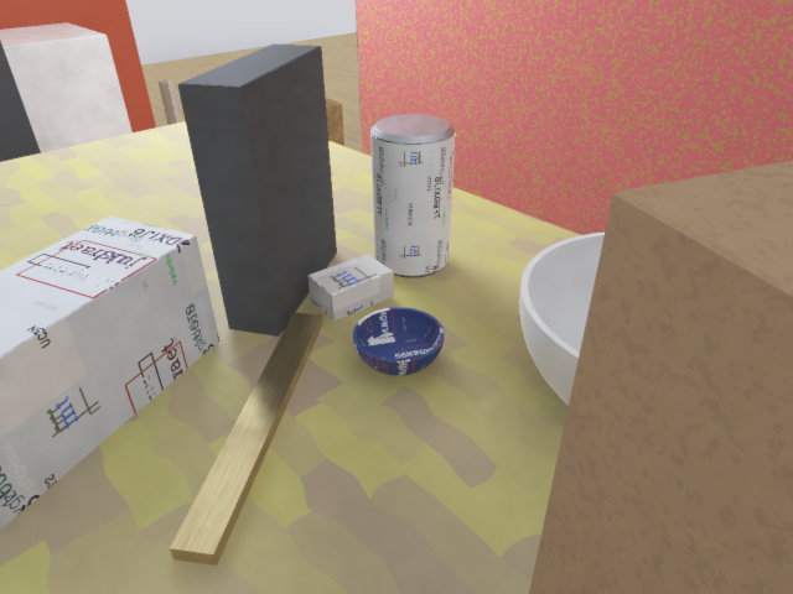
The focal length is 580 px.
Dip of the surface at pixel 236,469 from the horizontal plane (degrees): 0
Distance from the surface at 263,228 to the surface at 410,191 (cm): 12.4
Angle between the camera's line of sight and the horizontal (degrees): 33
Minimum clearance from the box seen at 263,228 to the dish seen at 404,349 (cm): 6.0
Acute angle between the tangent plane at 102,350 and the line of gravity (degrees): 0
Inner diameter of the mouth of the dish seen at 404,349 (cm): 5.7
